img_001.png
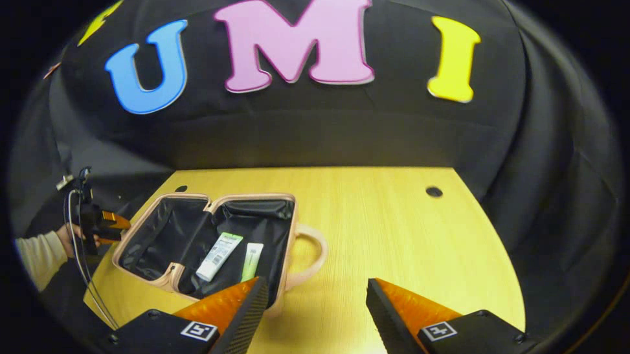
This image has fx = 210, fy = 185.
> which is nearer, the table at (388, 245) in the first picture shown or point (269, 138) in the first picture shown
The table at (388, 245) in the first picture shown
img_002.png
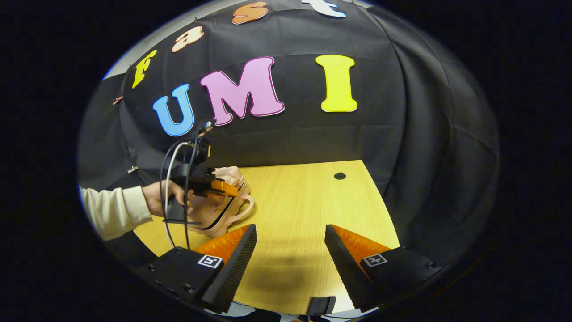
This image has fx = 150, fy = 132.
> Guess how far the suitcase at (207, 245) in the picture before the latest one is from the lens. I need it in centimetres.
40.4 cm
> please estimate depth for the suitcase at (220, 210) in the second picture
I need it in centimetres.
41.0 cm
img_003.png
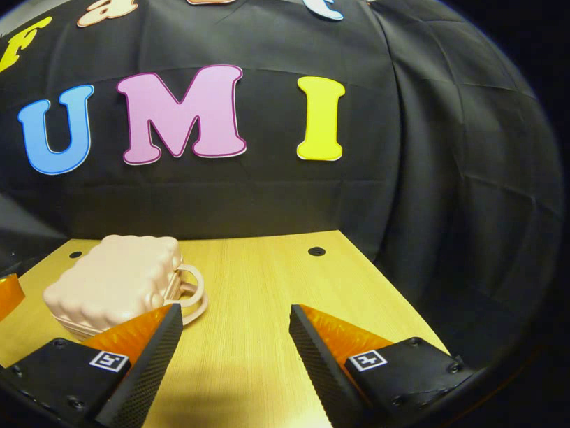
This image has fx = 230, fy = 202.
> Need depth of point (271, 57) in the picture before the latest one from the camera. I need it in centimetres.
42.7 cm
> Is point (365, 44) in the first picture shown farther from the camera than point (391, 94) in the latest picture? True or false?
False
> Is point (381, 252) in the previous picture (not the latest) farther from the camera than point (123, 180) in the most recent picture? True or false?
False
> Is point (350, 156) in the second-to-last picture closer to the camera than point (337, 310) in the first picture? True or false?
False
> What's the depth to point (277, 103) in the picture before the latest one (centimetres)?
55.7 cm
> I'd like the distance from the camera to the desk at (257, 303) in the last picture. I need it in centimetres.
47.2 cm
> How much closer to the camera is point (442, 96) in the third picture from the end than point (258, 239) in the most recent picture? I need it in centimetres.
31.8 cm
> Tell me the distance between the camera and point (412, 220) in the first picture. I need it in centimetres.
48.9 cm
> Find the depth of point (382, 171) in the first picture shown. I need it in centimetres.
68.4 cm
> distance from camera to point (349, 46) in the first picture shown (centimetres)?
39.6 cm
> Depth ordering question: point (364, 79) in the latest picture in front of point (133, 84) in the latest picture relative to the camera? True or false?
False
